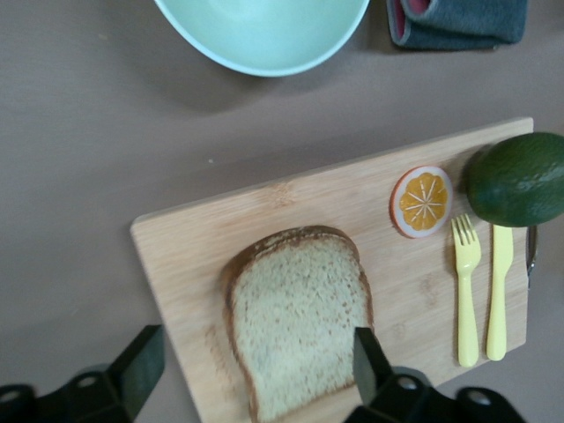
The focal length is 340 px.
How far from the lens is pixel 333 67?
24.1 centimetres

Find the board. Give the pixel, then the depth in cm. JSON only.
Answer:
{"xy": [228, 230], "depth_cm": 23.3}

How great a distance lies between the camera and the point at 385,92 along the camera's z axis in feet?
0.842

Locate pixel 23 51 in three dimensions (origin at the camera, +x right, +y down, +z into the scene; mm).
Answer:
(-144, -89, 187)

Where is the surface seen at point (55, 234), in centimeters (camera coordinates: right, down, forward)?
(-14.4, 1.4, 21.2)

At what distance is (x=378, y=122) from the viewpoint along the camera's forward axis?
0.260 m

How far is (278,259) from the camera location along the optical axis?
23.3 cm

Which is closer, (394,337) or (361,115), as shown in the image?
(361,115)

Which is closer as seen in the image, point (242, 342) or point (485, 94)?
point (242, 342)

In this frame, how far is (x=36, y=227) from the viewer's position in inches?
8.19

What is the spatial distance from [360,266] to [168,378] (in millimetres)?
169

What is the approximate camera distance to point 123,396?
0.373 feet

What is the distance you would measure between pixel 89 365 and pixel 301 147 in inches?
8.46

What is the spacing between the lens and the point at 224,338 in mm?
254

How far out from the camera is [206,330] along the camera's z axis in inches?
9.73

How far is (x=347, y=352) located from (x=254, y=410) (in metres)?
0.085

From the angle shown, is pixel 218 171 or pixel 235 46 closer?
pixel 235 46

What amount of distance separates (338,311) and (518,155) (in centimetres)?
16.8
